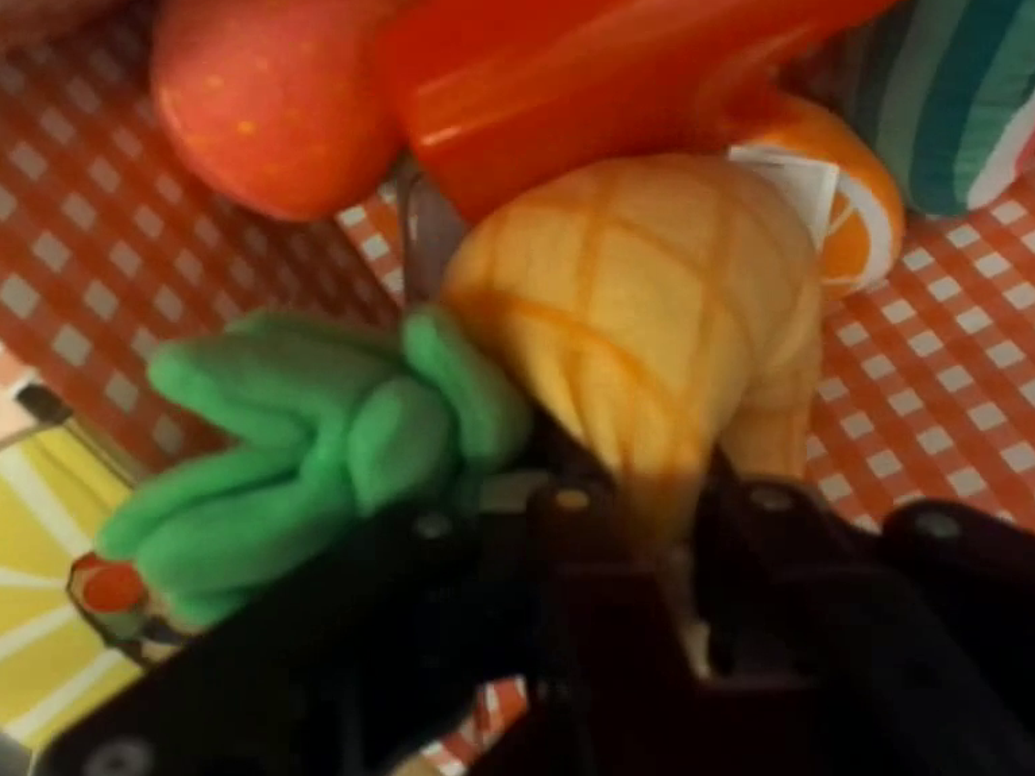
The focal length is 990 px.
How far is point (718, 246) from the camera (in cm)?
14.0
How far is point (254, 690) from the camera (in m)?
0.093
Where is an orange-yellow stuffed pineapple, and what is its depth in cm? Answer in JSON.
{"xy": [660, 292], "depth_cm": 13.6}
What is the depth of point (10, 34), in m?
0.145
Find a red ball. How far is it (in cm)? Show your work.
Pixel: (284, 72)
Edge pixels: (153, 51), (370, 75)
Span in the image = √((370 - 153)² + (75 - 51)²) = 218 px
Physical span ≈ 3.6 cm
Distance = focal length × physical span / span in the image = 990 × 3.6 / 218 = 16.3 cm
